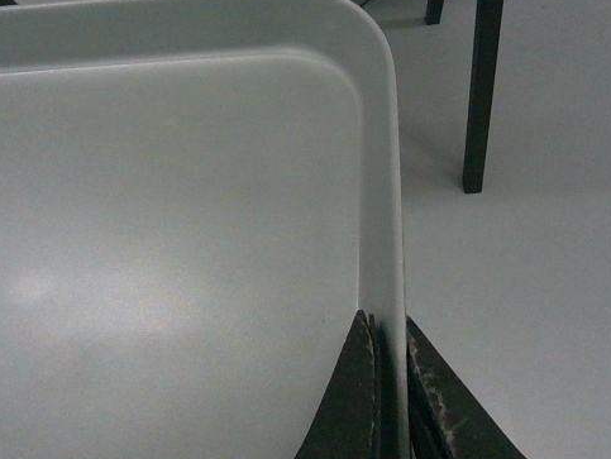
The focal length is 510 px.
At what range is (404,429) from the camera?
0.261 ft

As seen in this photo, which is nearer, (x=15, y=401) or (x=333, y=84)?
(x=15, y=401)

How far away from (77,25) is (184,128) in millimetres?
41

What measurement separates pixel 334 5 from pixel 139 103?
59 millimetres

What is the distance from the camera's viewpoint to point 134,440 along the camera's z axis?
0.332 feet

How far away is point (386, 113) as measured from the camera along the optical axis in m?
0.111

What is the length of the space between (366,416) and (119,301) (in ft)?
0.219

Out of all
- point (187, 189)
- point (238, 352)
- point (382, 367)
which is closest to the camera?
point (382, 367)

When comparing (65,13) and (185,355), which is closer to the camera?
(185,355)

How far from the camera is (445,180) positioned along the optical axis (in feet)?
3.547

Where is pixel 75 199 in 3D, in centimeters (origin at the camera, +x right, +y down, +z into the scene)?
(-5.7, -0.8, 12.7)

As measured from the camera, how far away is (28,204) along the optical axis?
5.04 inches

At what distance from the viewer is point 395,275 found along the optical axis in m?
0.085

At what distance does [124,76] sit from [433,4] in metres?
1.295

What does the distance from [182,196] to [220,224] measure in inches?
0.51

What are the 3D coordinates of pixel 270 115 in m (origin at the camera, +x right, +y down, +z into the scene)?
(-0.009, -0.030, 0.132)

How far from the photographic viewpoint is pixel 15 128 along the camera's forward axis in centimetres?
13.9

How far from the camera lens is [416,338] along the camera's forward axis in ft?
0.267

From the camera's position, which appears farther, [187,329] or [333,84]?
[333,84]

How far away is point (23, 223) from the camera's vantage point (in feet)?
0.413

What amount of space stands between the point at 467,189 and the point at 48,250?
3.329ft

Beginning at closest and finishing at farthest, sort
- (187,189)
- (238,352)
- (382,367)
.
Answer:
(382,367), (238,352), (187,189)

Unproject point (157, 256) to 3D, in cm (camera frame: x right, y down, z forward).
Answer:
(-3.4, 0.6, 11.8)
